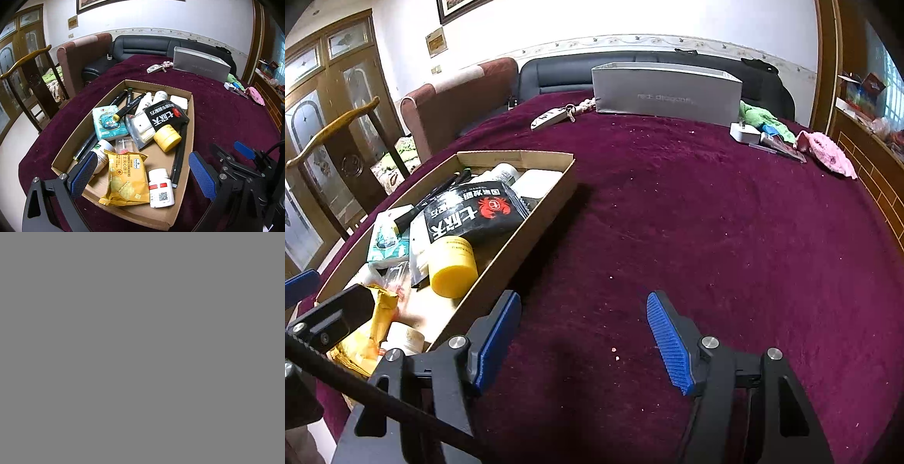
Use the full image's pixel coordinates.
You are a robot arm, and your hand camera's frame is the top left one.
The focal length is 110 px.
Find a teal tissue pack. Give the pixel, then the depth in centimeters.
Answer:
[109, 124], 19.8 centimeters

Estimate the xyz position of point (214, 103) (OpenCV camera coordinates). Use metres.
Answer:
(0.239, -0.045, 0.314)

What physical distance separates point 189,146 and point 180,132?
1.80 inches

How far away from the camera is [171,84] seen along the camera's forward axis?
381mm

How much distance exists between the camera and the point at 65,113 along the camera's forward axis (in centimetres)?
24.9

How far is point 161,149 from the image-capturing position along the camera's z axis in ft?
0.636

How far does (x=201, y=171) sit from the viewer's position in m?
0.073

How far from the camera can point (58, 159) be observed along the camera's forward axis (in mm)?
137

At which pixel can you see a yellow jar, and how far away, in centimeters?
(167, 137), 17.2 centimeters

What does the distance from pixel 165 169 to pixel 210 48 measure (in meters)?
1.695

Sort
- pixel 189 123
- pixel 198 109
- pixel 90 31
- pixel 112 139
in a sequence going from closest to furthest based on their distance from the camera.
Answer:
pixel 112 139
pixel 189 123
pixel 198 109
pixel 90 31

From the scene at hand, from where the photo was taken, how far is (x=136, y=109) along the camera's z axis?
246 millimetres

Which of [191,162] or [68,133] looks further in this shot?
[68,133]

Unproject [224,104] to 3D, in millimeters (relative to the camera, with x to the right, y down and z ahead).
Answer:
(283, -42, 312)

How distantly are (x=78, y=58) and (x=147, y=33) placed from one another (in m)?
1.094

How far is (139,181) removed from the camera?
0.397 feet

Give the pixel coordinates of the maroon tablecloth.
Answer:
[223,111]

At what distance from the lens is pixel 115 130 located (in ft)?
0.632

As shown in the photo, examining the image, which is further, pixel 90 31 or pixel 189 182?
pixel 90 31

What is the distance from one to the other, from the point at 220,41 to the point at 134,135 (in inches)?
76.61

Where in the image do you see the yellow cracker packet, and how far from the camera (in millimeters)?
(126, 178), 120 millimeters

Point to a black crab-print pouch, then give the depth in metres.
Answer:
(165, 114), 0.203 metres
